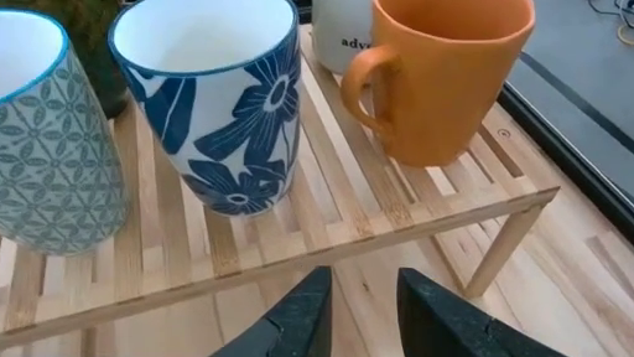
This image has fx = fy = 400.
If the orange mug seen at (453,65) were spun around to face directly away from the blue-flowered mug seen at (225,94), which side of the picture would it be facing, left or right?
Right
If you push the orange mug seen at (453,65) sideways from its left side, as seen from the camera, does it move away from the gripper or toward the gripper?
Away from the gripper
